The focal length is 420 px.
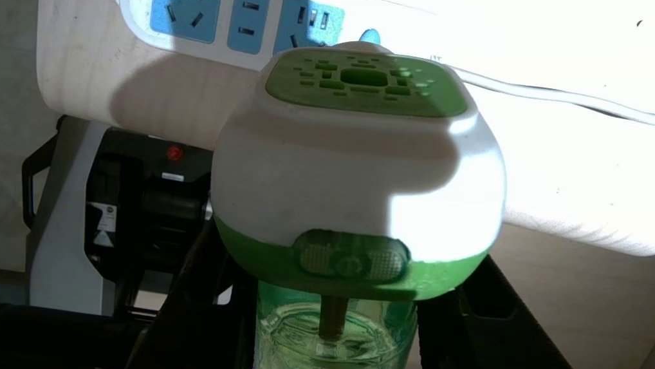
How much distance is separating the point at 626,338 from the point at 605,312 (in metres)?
0.129

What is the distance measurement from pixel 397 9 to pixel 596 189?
7.27 inches

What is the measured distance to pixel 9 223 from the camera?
1035mm

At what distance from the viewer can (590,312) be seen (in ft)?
4.069

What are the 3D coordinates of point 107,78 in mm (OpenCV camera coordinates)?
(-138, -66, 250)

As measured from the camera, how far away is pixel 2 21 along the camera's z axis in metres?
0.871

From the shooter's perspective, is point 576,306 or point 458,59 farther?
point 576,306

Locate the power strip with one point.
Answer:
(235, 16)

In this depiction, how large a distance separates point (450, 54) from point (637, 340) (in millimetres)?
1442

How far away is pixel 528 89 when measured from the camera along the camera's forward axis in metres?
0.268

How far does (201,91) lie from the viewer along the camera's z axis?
254 mm

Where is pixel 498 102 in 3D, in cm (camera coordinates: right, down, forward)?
(10.7, -5.2, 26.9)

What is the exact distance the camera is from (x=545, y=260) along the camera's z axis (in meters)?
1.168

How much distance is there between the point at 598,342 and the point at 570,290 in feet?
0.754

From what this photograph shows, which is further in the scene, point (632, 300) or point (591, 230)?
point (632, 300)

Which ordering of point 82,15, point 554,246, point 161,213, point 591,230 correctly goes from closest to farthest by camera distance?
point 82,15 < point 591,230 < point 161,213 < point 554,246

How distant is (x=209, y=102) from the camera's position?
25.6 centimetres

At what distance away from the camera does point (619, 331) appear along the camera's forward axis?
126.7 centimetres
